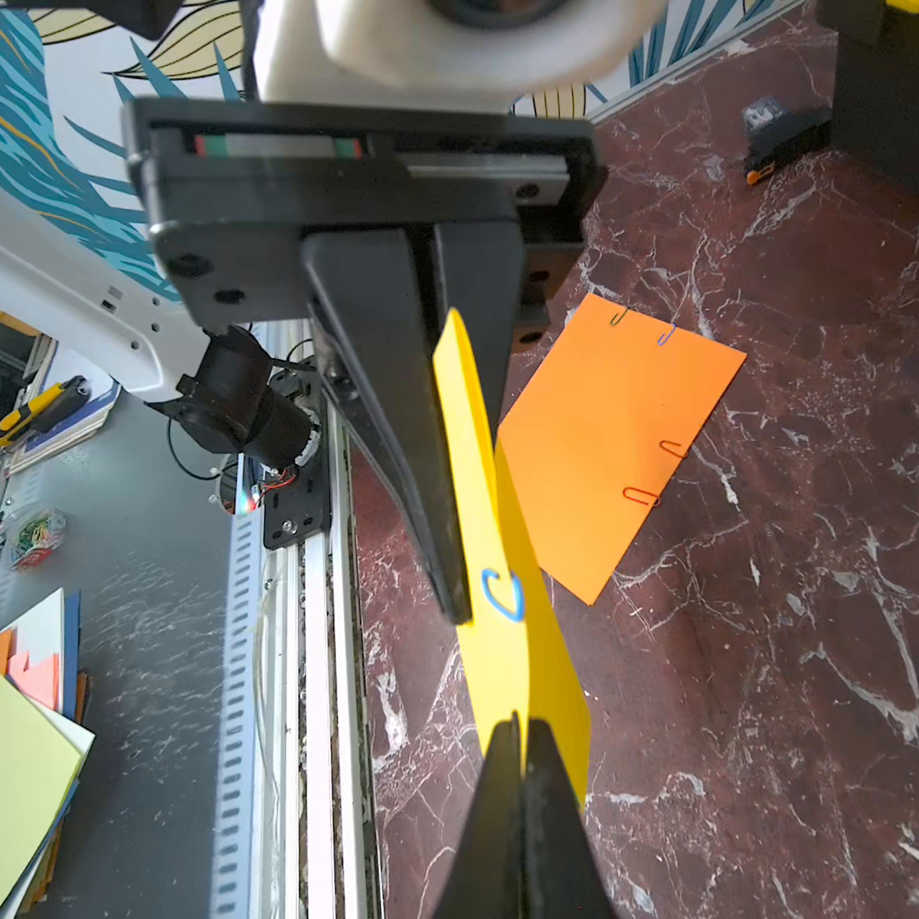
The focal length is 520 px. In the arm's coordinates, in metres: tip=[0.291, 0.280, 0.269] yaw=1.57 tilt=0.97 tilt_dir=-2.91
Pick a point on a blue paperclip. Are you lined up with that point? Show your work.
Blue paperclip: at (504, 592)
Spot straight below the gripper: (653, 738)
Error right in the image ≈ 0.000 m
Error up in the image ≈ 0.025 m
Image right, in the arm's axes = (cos(yaw), sin(yaw)) = (cos(1.57), sin(1.57)) = (0.001, 1.000)
Image up, in the arm's axes = (-sin(yaw), cos(yaw)) = (-1.000, 0.001)
Move = error right × image right + error up × image up = 0.000 × (0.001, 1.000) + 0.025 × (-1.000, 0.001) = (-0.025, 0.000) m
New position = tip + move = (0.291, 0.280) + (-0.025, 0.000) = (0.266, 0.280) m
Length of the move = √((-0.025)² + 0.000²) = 0.025 m
Lined up (within 0.02 m)? 0.025 ≥ 0.02, so no
